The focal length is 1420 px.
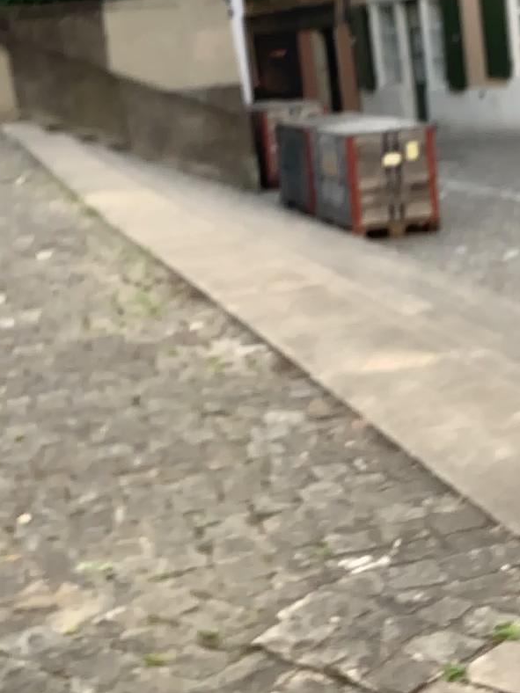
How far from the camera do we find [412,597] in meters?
1.87

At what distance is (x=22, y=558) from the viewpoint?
7.16 feet

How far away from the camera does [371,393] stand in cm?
278

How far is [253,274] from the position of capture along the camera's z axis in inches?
159

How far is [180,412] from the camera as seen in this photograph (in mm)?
2853

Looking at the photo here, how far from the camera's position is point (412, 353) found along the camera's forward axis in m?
3.04

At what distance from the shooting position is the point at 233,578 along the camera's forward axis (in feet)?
6.61
